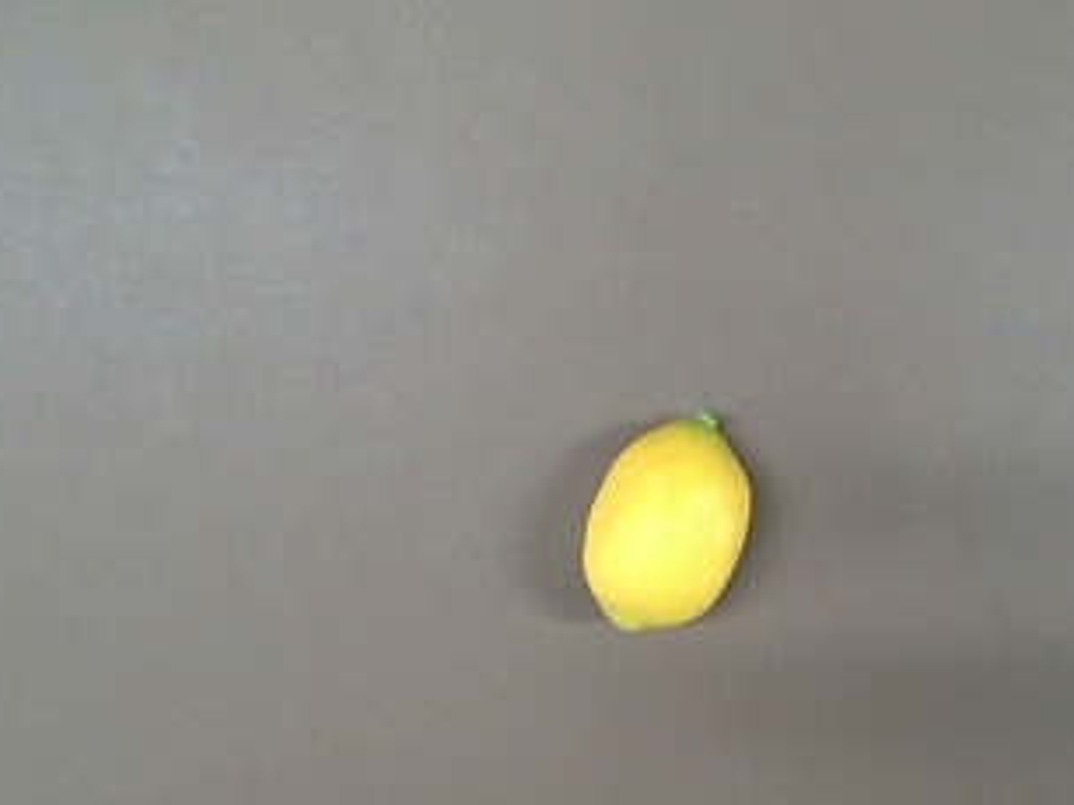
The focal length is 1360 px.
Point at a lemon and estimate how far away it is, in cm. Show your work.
Pixel: (666, 537)
Endpoints: (668, 425), (668, 624)
Size in pixels = 624 - 425 = 199 px
Actual size ~ 8.0 cm
Distance from the camera = focal length * actual size / size in pixels = 1360 * 8.0 / 199 = 54.7 cm
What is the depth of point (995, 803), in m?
0.607
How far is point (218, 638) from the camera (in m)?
0.593
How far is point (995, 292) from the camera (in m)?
0.583
